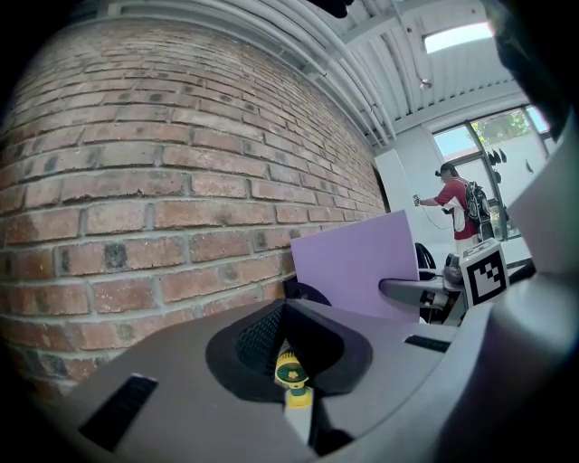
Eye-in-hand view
Operator: Would you say the spot seen at (362, 263) or the spot at (327, 289) is farther from the camera? Return JSON.
Robot: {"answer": "spot at (327, 289)"}
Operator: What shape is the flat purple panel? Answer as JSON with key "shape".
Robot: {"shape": "rectangular"}
Operator: how far apart the spot at (181, 311) and the spot at (277, 227)
Use cm. A rough figure will do. Return JSON.
Robot: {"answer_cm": 25}
Operator: what is distance of the spot at (388, 269) to the camera
Use cm. A rough figure will do. Return JSON.
Robot: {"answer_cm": 19}
Operator: Find the depth of the spot at (204, 142). Use cm. A rough figure will do. Return JSON.
Robot: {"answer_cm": 24}
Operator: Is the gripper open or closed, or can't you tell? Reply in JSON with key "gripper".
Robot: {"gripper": "can't tell"}
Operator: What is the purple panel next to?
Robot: The purple panel is next to the brick wall.
